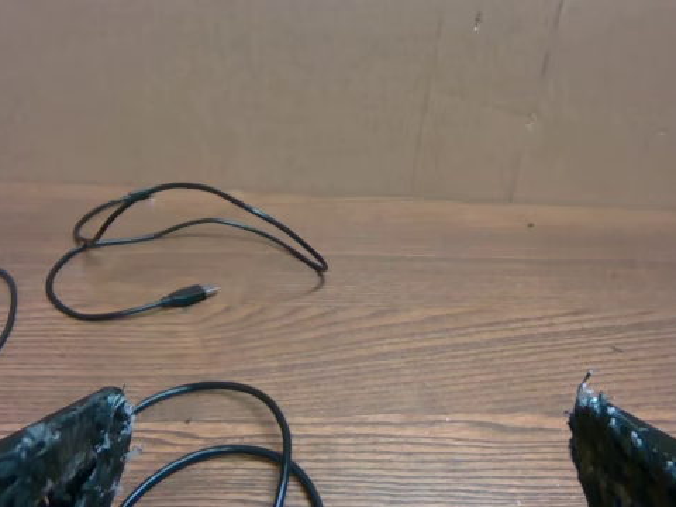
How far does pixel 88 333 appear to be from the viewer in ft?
1.172

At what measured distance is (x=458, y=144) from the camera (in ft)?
1.978

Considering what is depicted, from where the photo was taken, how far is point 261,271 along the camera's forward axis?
44.7 cm

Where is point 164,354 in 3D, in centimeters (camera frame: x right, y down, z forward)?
(-12.8, 7.4, 34.3)

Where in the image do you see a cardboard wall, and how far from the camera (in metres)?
(330, 85), 0.560 metres

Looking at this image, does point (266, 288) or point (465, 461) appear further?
point (266, 288)

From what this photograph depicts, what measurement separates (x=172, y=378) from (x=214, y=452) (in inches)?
2.85

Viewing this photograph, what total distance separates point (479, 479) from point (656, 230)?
0.505 metres

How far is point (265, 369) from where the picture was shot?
1.101 ft

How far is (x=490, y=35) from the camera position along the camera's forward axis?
0.543m

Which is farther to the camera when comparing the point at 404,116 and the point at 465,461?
the point at 404,116

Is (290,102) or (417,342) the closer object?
(417,342)

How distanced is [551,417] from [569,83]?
1.476 ft

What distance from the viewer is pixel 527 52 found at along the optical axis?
1.817 feet

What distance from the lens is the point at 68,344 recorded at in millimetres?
346

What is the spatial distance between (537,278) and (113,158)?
0.526 meters

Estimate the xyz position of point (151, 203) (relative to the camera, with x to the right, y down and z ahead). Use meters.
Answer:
(-0.224, -0.060, 0.560)

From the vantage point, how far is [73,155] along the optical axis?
1.907 feet
